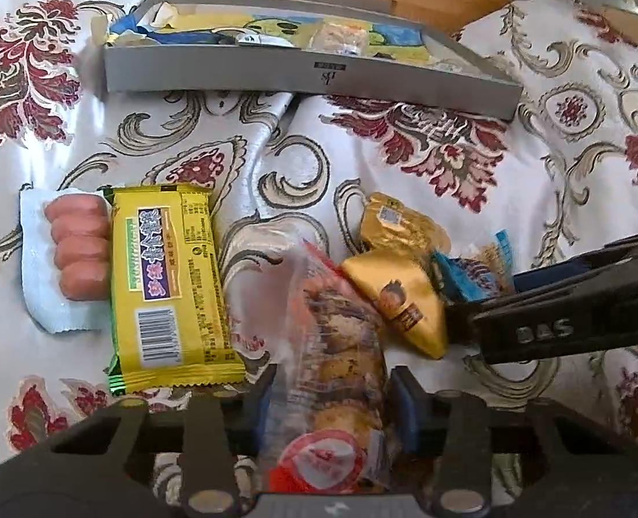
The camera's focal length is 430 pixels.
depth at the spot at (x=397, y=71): 308 mm
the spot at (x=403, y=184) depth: 278 mm
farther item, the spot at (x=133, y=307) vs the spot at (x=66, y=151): The spot at (x=66, y=151)
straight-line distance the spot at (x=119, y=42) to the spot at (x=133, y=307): 208 mm
